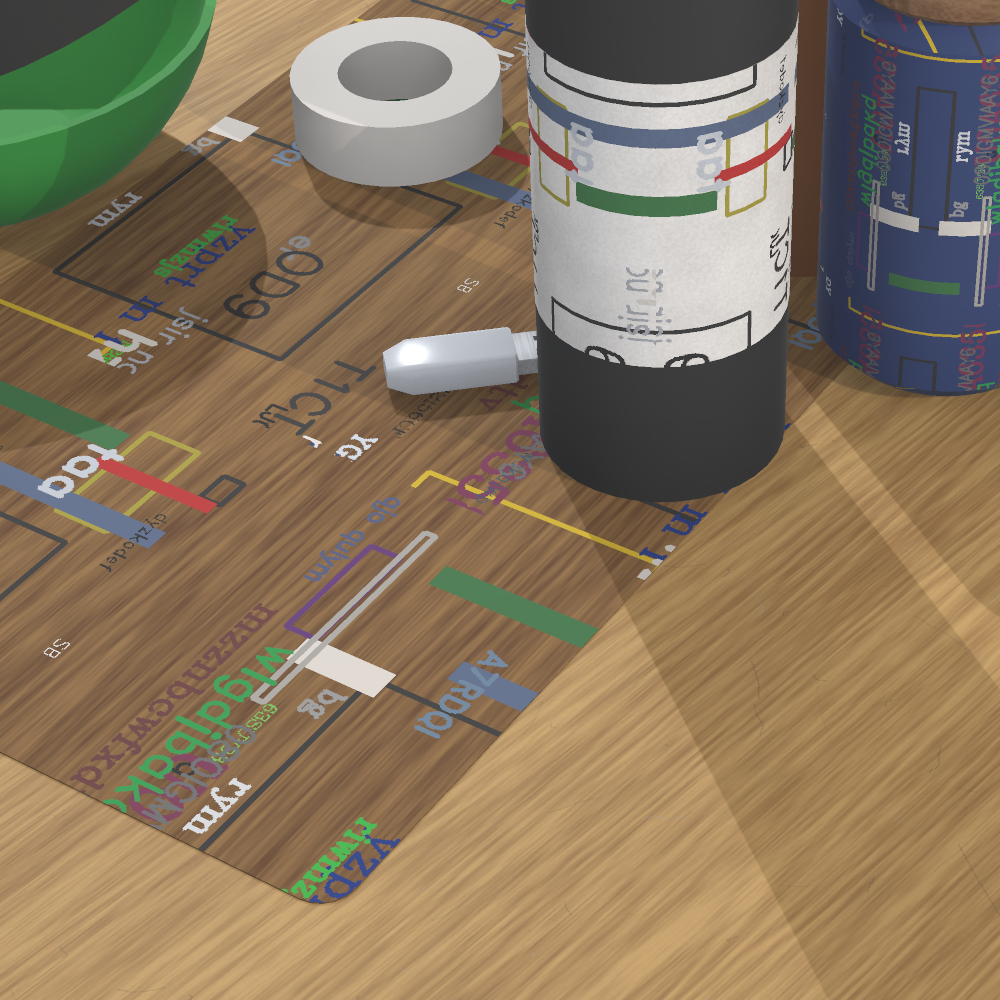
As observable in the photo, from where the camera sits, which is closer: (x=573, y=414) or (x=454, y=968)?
(x=454, y=968)

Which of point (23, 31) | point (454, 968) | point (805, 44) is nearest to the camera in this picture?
point (23, 31)

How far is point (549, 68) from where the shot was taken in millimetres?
636

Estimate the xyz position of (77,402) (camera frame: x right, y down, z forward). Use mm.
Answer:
(-106, -24, 735)

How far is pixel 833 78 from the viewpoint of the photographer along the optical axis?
0.69 meters

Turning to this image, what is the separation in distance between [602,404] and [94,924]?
174 mm

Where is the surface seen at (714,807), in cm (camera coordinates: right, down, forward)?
(4.5, 6.5, 61.9)

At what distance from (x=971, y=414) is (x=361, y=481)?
0.15 metres

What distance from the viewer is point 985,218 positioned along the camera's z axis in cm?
68.3

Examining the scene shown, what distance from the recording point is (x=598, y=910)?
597 millimetres

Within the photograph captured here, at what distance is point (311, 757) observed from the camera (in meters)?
0.63

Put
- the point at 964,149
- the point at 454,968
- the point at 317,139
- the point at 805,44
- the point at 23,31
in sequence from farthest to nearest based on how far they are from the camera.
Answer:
1. the point at 317,139
2. the point at 805,44
3. the point at 964,149
4. the point at 454,968
5. the point at 23,31

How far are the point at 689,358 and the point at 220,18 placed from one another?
0.886 ft

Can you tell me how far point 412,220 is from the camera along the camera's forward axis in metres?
0.79

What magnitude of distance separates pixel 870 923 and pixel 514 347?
0.655ft

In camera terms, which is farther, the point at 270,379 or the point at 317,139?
the point at 317,139

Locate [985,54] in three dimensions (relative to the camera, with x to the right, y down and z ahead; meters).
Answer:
(0.108, -0.099, 0.656)

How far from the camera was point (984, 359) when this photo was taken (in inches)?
27.95

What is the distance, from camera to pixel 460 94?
80.5cm

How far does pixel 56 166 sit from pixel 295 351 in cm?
7.8

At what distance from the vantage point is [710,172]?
0.64 meters

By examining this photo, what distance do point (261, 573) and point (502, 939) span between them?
128 mm
